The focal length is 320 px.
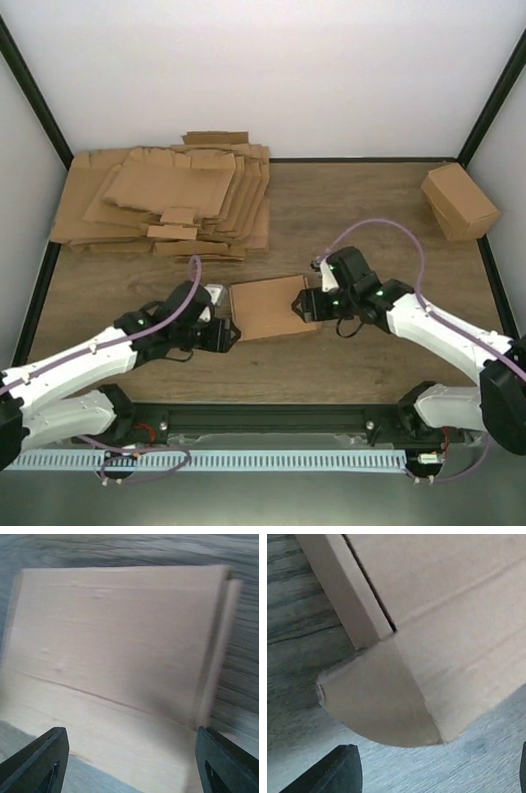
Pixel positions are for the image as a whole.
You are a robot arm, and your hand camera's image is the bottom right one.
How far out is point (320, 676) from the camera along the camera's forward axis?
0.128 m

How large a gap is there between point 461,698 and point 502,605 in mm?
44

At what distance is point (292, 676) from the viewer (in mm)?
156

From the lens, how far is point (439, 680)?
0.124 meters

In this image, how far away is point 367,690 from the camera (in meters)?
0.125

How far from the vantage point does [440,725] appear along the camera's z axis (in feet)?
0.413

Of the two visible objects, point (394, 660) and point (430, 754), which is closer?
point (394, 660)

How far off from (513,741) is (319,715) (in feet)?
0.386

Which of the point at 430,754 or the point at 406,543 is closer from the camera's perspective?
the point at 406,543

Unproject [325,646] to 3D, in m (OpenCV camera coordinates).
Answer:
(-0.034, -0.008, 0.161)

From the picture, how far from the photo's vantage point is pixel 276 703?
15.4 centimetres

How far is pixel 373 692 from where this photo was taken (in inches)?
4.93

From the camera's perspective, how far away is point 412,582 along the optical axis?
11.9cm

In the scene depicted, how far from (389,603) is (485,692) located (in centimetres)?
5.5

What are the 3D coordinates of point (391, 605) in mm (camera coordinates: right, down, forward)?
(-2, -21, 116)

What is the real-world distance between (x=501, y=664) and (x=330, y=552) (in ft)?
0.267

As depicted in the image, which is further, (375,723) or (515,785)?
(515,785)
